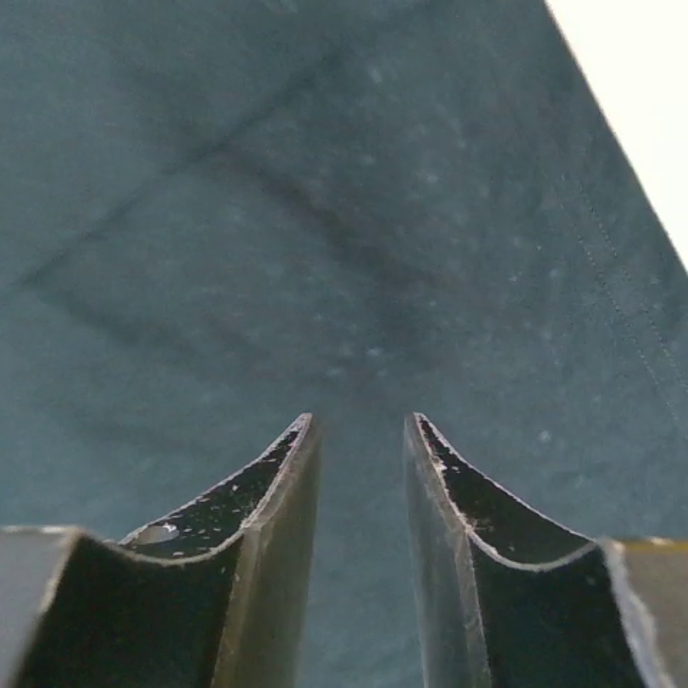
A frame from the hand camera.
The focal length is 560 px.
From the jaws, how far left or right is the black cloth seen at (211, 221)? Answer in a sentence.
The arm's lateral step to align the jaws with the black cloth seen at (211, 221) is 48 mm to the left.

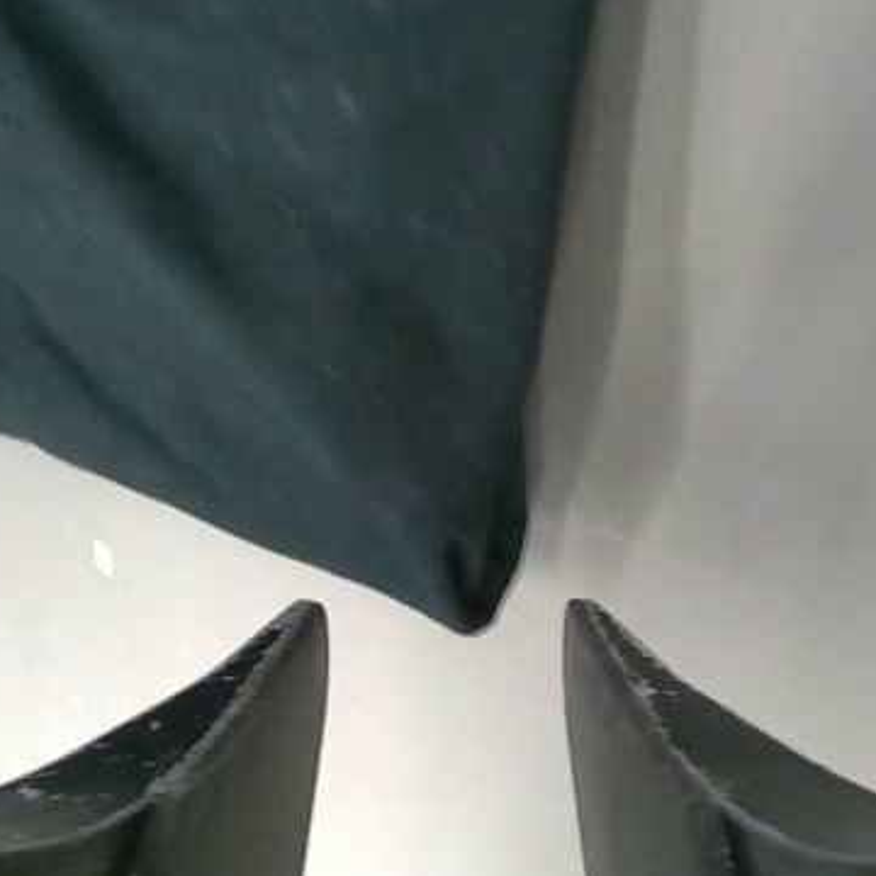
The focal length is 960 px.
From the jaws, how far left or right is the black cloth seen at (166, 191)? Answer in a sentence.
The arm's lateral step to align the jaws with the black cloth seen at (166, 191) is 56 mm to the left.

